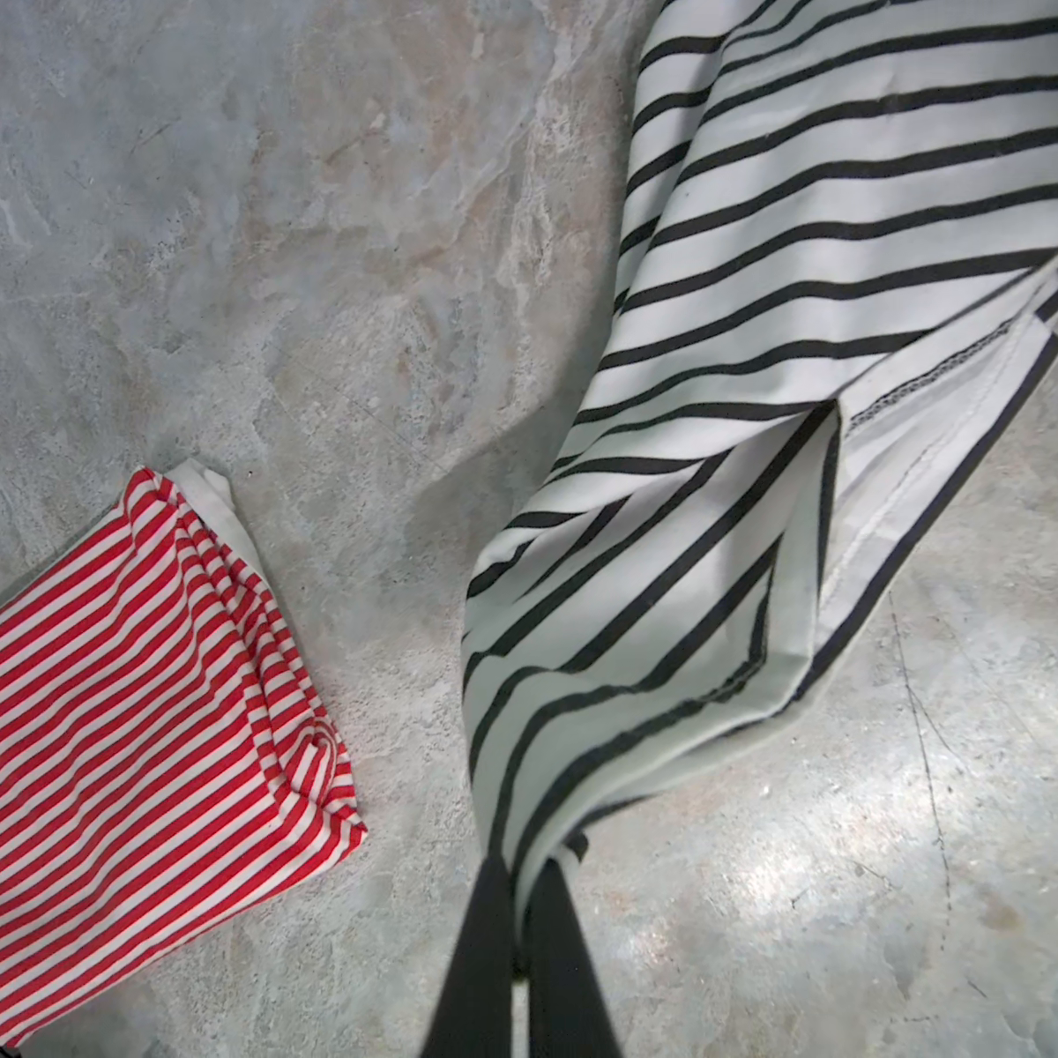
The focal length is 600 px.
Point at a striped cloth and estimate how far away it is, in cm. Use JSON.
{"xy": [113, 762], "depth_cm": 26.6}
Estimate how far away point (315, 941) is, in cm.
26.9
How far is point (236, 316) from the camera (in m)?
0.288
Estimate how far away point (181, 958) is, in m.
0.282
